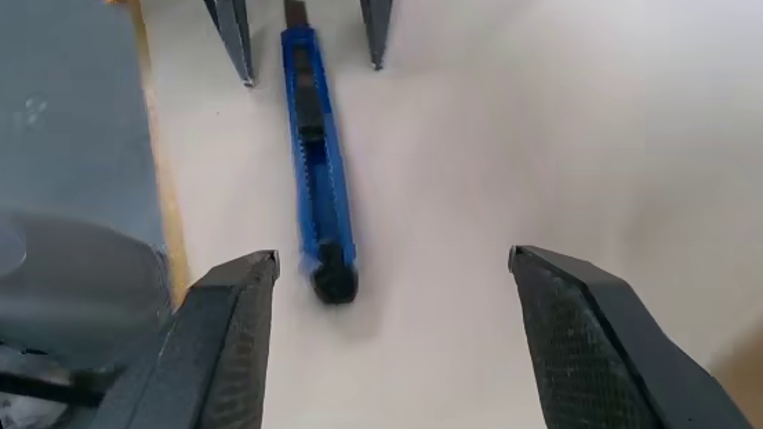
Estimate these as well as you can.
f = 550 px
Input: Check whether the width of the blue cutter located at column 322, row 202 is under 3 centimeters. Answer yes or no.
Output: Yes.
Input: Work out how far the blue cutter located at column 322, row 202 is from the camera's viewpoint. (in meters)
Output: 0.175
